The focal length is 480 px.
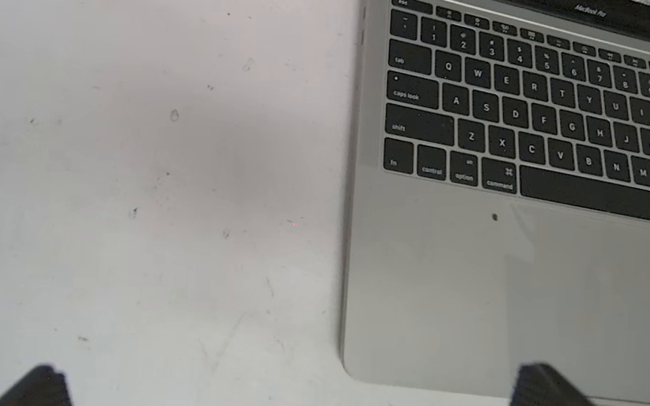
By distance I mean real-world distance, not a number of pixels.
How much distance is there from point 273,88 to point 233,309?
4.16 inches

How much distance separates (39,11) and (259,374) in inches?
7.75

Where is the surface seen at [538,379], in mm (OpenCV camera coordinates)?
(39, 29, 98)

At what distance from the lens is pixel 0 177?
0.690 feet

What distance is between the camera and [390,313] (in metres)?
0.248

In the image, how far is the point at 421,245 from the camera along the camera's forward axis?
25.9 cm

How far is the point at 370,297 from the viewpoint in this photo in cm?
24.6

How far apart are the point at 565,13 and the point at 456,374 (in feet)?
0.729

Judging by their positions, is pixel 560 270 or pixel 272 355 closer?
pixel 272 355

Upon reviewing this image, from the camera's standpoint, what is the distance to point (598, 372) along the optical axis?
0.280 m

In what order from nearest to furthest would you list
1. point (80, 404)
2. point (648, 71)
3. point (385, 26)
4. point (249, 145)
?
1. point (80, 404)
2. point (249, 145)
3. point (385, 26)
4. point (648, 71)

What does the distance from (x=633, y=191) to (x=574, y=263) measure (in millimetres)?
63

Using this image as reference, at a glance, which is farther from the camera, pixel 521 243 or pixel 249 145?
pixel 521 243

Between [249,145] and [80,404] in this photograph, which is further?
[249,145]

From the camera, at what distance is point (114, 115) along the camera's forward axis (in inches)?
8.96

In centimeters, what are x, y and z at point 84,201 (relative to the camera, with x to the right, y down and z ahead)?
(-11.1, -0.1, 21.9)

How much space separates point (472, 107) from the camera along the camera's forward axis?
28.1 cm

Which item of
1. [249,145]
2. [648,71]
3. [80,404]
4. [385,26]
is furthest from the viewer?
[648,71]

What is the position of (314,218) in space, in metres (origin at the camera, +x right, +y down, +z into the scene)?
(-0.006, 0.006, 0.249)

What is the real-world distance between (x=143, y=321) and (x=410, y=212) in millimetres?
138

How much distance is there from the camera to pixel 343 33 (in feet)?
0.887

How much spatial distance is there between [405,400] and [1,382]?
0.576 ft

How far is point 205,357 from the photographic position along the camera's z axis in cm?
22.6
